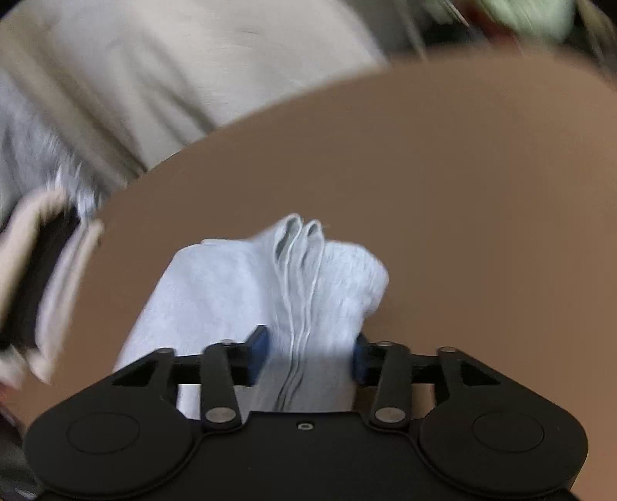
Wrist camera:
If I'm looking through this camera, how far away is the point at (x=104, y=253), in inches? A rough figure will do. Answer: About 19 in
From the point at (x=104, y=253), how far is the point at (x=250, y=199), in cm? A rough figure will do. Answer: About 40 cm
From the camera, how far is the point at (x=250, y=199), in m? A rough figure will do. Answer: About 0.31 m
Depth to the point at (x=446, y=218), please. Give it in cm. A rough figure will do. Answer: About 18 cm
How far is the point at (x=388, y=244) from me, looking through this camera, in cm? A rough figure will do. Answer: About 19 cm
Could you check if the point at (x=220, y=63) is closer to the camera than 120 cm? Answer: Yep
